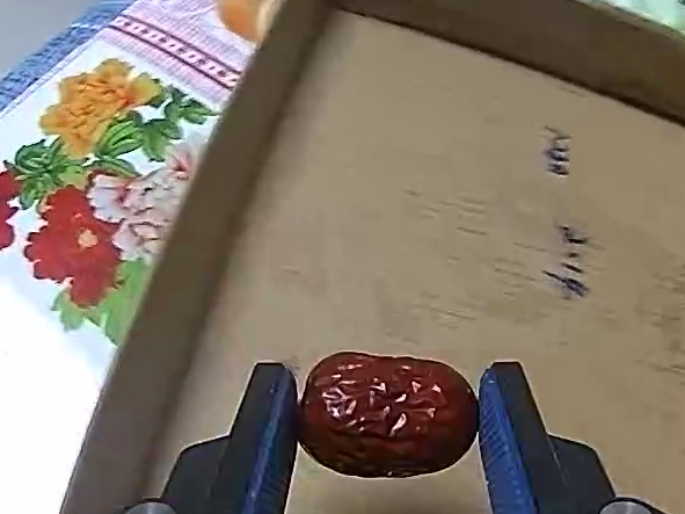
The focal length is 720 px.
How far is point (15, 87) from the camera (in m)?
0.234
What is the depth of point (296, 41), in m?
0.242
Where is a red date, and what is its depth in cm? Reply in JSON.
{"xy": [372, 414], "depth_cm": 11.5}
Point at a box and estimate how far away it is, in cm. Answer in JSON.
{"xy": [468, 164], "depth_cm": 24.3}
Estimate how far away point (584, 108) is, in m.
0.274
